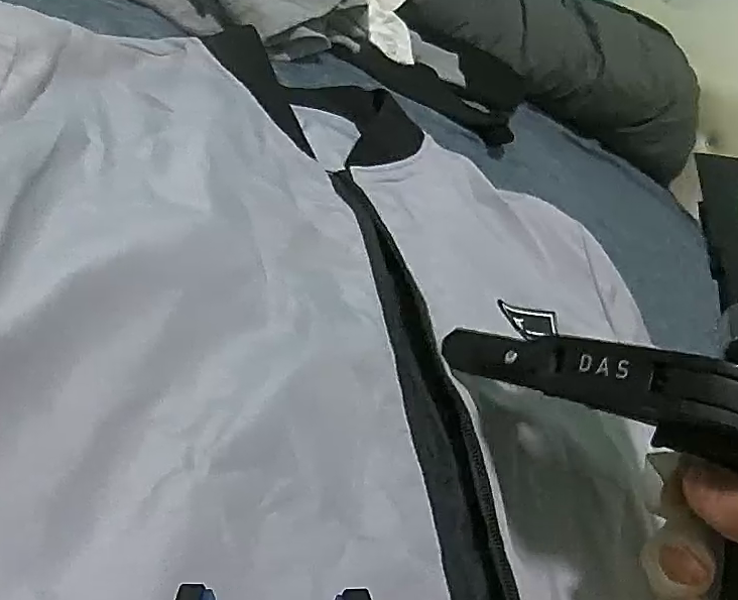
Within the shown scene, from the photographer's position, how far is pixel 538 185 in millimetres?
667

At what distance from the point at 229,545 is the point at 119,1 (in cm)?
45.0

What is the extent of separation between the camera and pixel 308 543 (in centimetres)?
17.3

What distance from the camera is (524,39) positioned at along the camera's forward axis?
2.814 feet

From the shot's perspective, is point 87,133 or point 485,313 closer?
point 87,133

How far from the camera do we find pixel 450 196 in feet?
1.330

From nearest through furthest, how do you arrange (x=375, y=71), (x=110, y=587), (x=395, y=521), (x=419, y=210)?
1. (x=110, y=587)
2. (x=395, y=521)
3. (x=419, y=210)
4. (x=375, y=71)

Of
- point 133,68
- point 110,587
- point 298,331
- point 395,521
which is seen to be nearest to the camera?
point 110,587

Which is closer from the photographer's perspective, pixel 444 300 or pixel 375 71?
pixel 444 300

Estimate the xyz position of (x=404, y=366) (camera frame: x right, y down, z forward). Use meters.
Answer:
(0.016, 0.029, 0.270)

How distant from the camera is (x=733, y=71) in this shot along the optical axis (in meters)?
0.998

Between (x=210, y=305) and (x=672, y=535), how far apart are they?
18.5cm

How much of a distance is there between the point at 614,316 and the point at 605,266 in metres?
0.042

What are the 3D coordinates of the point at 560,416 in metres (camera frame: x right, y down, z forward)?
(0.098, 0.056, 0.304)

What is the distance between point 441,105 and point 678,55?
2.119 ft

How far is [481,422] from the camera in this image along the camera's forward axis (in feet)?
0.860

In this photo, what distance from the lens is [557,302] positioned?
0.392 m

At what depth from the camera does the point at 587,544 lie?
0.253 meters

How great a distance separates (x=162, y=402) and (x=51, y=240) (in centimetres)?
6.0

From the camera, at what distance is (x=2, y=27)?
0.233 metres

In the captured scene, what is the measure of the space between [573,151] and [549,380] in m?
0.766

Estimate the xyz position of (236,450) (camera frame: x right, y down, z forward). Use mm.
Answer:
(-38, 43, 174)

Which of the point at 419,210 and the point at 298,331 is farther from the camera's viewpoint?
the point at 419,210
